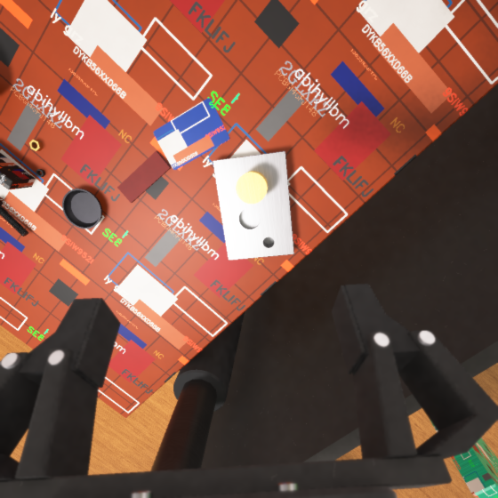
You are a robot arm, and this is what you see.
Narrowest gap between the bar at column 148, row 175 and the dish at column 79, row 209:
0.03 meters
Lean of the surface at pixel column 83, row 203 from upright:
90 degrees
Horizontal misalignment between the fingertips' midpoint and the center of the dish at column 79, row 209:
0.25 meters
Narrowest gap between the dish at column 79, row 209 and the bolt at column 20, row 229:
0.07 meters
